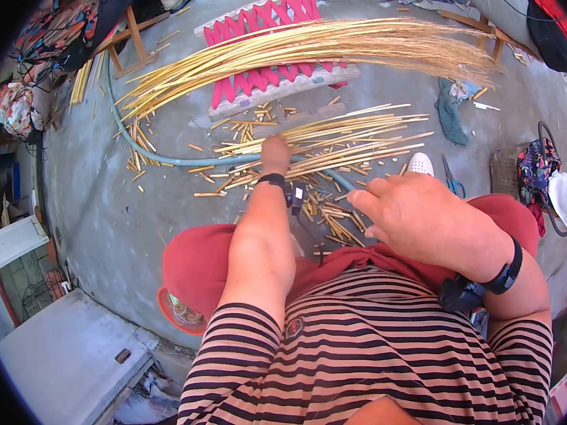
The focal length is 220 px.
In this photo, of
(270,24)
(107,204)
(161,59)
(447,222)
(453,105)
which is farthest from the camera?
(107,204)

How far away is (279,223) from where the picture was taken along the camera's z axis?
35.6cm

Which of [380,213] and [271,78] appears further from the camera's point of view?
[271,78]

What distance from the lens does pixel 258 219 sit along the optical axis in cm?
33.3

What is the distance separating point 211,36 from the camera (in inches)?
13.04

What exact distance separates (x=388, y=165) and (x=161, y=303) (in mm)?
1024

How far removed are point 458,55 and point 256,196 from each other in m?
0.45

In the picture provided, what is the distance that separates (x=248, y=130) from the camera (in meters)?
0.65

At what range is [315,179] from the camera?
645mm

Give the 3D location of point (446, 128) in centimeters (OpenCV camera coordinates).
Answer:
(51.6, -27.2, 51.6)

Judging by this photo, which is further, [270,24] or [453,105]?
[453,105]

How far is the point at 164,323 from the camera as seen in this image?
3.252ft

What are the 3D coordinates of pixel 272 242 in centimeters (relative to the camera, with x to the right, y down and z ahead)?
(-1.6, 4.4, 31.5)

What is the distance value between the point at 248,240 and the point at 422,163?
1.809 feet

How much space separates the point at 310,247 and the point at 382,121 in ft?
1.50

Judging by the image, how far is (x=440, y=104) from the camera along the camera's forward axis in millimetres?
498

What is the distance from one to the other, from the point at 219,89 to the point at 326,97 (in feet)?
1.12

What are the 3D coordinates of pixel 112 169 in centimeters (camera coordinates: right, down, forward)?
(-84.4, -20.9, 80.7)

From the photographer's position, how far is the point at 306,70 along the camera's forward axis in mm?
311

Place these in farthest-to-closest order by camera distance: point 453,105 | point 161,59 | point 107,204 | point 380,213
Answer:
point 107,204 > point 161,59 > point 453,105 > point 380,213

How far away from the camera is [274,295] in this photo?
24.3cm

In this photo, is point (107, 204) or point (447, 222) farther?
point (107, 204)

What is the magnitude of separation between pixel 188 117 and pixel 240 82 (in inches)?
16.78
